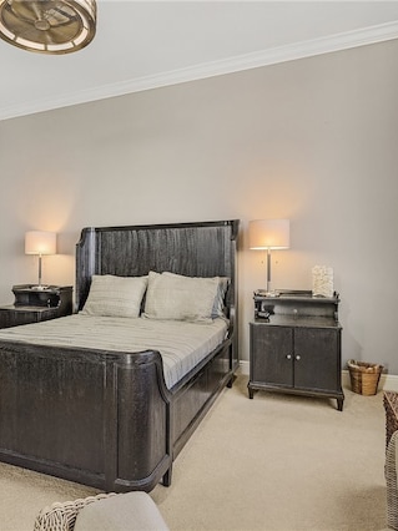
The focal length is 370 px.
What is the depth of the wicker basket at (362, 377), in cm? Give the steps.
Edges: (365, 362), (365, 396)
Physical size ~ 27.6 cm
Apparent size = 396 - 362 = 34 px
Depth = focal length * physical size / apparent size = 370 * 27.6 / 34 = 300.4 cm
